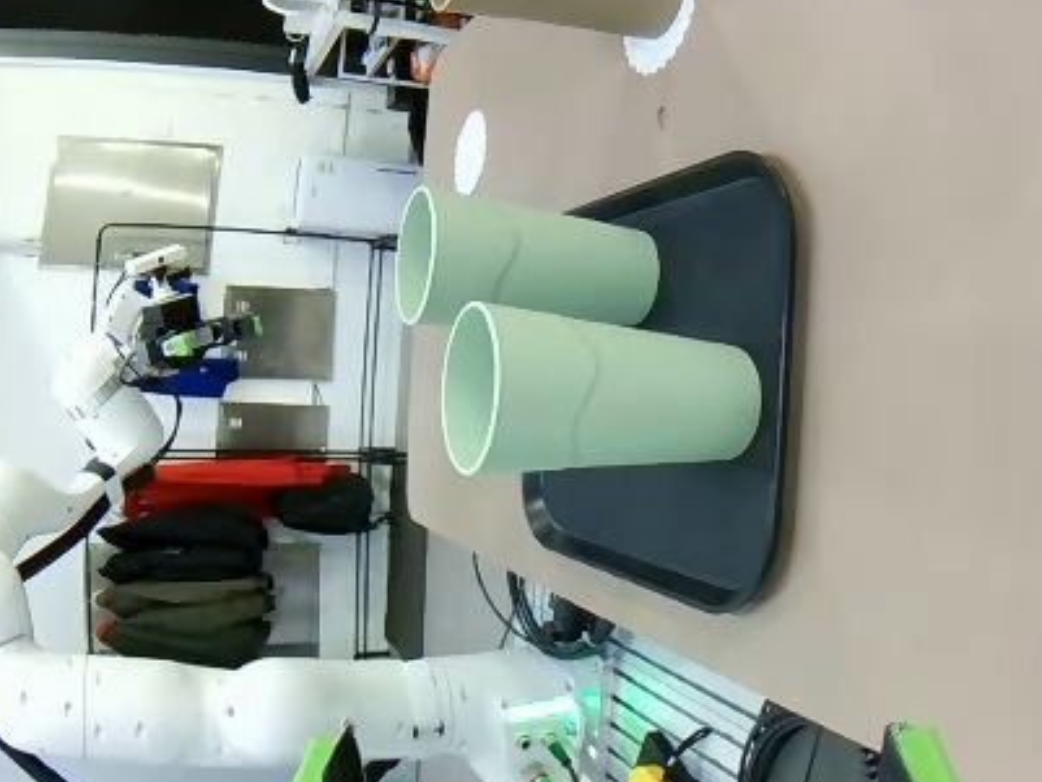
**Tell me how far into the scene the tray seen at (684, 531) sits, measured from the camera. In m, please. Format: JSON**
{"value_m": 0.583}

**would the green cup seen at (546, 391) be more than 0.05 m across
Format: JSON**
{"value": true}

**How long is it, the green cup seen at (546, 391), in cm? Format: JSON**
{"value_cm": 17.3}

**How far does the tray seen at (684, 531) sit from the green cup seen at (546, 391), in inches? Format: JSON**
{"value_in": 6.9}

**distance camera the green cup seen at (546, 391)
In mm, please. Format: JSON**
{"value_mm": 442}

